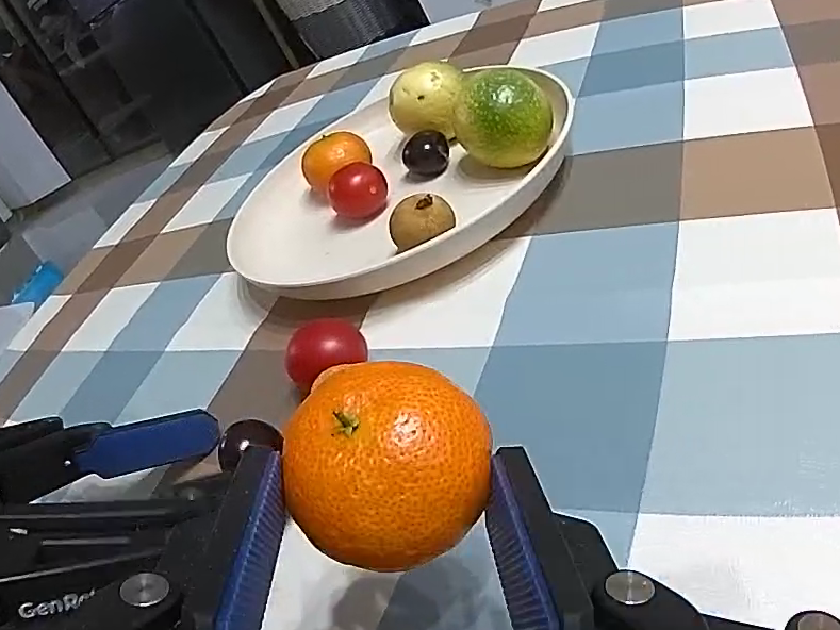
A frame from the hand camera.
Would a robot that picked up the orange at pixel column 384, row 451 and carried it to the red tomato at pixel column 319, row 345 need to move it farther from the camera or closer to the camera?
farther
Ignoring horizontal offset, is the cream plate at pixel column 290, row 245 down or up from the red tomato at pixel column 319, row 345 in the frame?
up
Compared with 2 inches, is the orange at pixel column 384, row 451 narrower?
yes
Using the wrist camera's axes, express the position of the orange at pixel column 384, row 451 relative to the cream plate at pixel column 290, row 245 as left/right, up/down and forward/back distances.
right 2.1 inches / down 2.4 inches / back 10.1 inches
